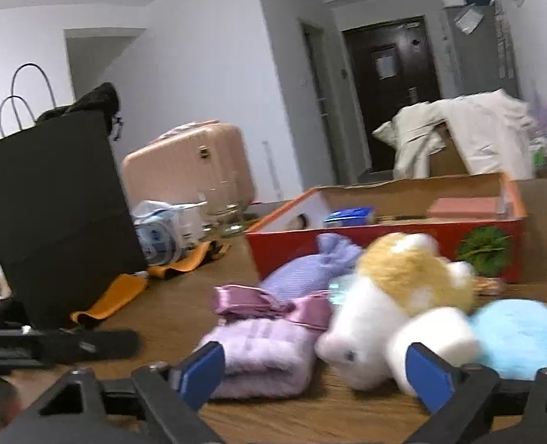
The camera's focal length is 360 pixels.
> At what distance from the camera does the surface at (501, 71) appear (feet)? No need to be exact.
About 8 ft.
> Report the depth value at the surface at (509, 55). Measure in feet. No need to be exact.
Its depth is about 7 ft.
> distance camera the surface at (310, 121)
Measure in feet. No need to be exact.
Roughly 11 ft from the viewpoint.
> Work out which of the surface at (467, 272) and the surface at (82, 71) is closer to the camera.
The surface at (467, 272) is nearer the lens.
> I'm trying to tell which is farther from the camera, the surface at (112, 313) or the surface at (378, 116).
The surface at (378, 116) is farther.
